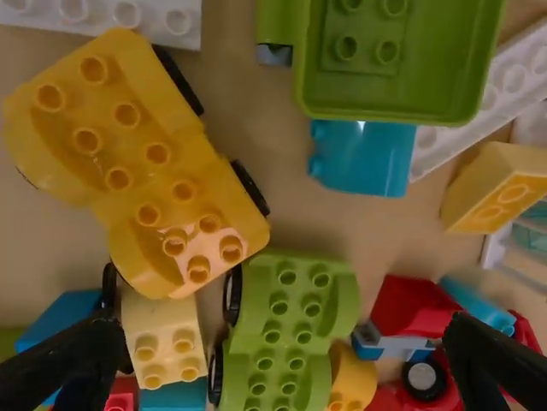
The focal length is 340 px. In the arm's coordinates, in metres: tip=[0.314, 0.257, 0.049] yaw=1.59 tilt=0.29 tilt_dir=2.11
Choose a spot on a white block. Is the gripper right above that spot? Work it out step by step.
White block: at (169, 21)
Where the gripper would land: (252, 254)
Error right in the picture ~ -0.024 m
Error up in the picture ~ 0.088 m
Picture right, in the arm's axes = (cos(yaw), sin(yaw)) = (cos(1.59), sin(1.59)) = (-0.019, 1.000)
Picture up, in the arm's axes = (-sin(yaw), cos(yaw)) = (-1.000, -0.019)
Move = error right * picture right + error up * picture up = -0.024 * (-0.019, 1.000) + 0.088 * (-1.000, -0.019) = (-0.088, -0.026) m
New position = tip + move = (0.314, 0.257) + (-0.088, -0.026) = (0.226, 0.231) m
Distance to move = sqrt((-0.088)**2 + (-0.026)**2) = 0.092 m
Lined up (within 0.02 m)? 0.092 >= 0.02, so no
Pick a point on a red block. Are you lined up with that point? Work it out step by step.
Red block: at (411, 306)
Where the gripper would land: (252, 254)
Error right in the picture ~ 0.080 m
Error up in the picture ~ -0.038 m
Picture right, in the arm's axes = (cos(yaw), sin(yaw)) = (cos(1.59), sin(1.59)) = (-0.019, 1.000)
Picture up, in the arm's axes = (-sin(yaw), cos(yaw)) = (-1.000, -0.019)
Move = error right * picture right + error up * picture up = 0.080 * (-0.019, 1.000) + (-0.038) * (-1.000, -0.019) = (0.036, 0.081) m
New position = tip + move = (0.314, 0.257) + (0.036, 0.081) = (0.350, 0.338) m
Distance to move = sqrt(0.036**2 + 0.081**2) = 0.089 m
Lined up (within 0.02 m)? 0.089 >= 0.02, so no
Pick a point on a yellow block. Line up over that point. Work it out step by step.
Yellow block: at (504, 181)
Where the gripper would land: (252, 254)
Error right in the picture ~ 0.112 m
Error up in the picture ~ 0.027 m
Picture right, in the arm's axes = (cos(yaw), sin(yaw)) = (cos(1.59), sin(1.59)) = (-0.019, 1.000)
Picture up, in the arm's axes = (-sin(yaw), cos(yaw)) = (-1.000, -0.019)
Move = error right * picture right + error up * picture up = 0.112 * (-0.019, 1.000) + 0.027 * (-1.000, -0.019) = (-0.029, 0.111) m
New position = tip + move = (0.314, 0.257) + (-0.029, 0.111) = (0.285, 0.368) m
Distance to move = sqrt((-0.029)**2 + 0.111**2) = 0.115 m
Already lined up (within 0.02 m)? 0.115 >= 0.02, so no
